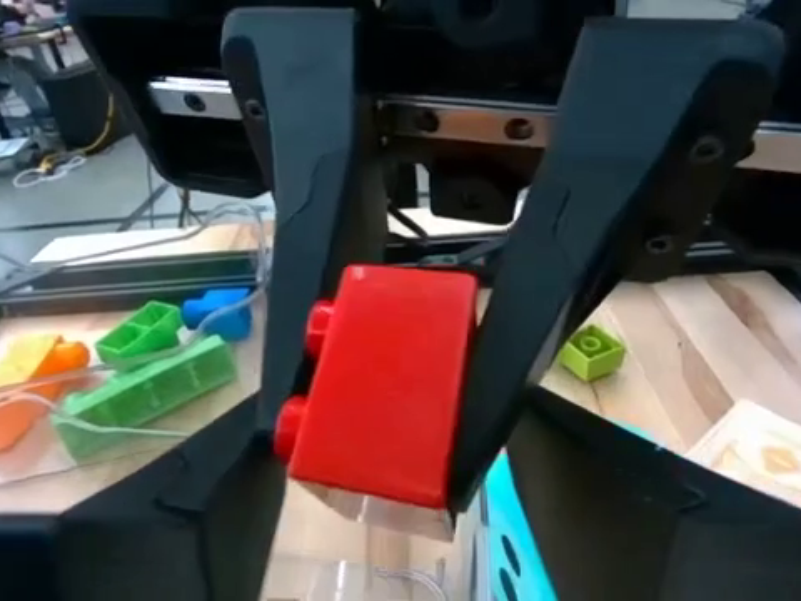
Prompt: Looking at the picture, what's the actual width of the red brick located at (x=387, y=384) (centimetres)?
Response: Approximately 1.9 cm.

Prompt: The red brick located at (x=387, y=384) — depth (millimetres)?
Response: Depth: 69 mm.

